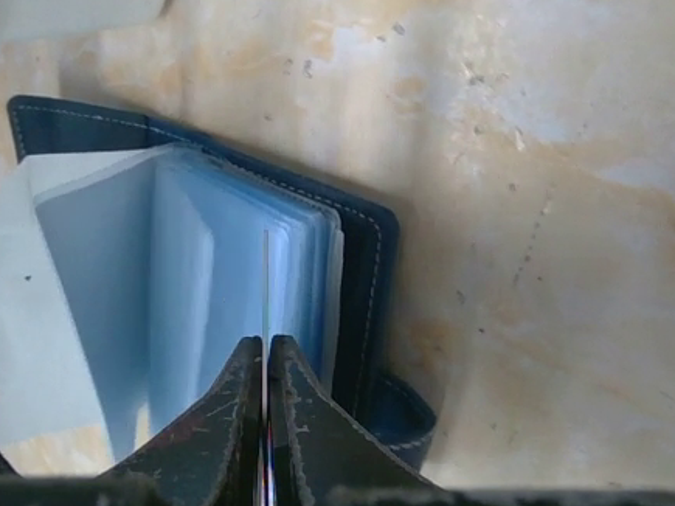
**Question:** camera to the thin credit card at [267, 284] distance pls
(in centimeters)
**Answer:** 15.7 centimeters

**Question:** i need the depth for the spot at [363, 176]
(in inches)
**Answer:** 6.5 inches

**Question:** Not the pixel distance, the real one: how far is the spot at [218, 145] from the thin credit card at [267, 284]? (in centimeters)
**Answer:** 5.7 centimeters

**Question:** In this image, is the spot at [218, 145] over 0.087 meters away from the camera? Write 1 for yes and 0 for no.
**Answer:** 1

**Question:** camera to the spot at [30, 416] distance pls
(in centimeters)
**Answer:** 19.4 centimeters

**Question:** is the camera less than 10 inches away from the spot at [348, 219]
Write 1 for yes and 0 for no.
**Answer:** 1

